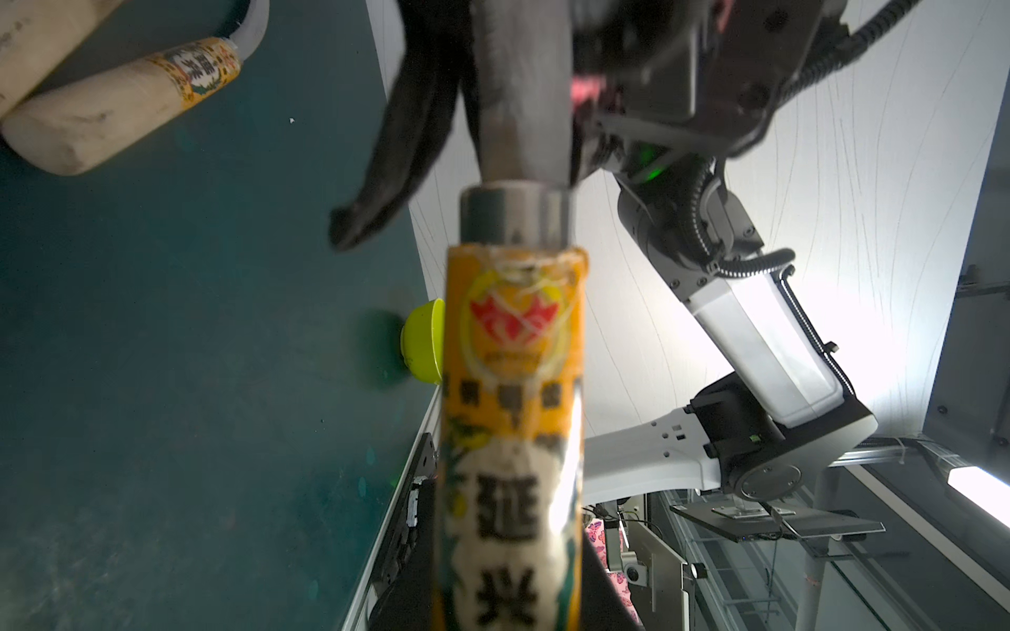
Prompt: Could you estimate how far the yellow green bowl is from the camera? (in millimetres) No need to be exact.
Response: 438

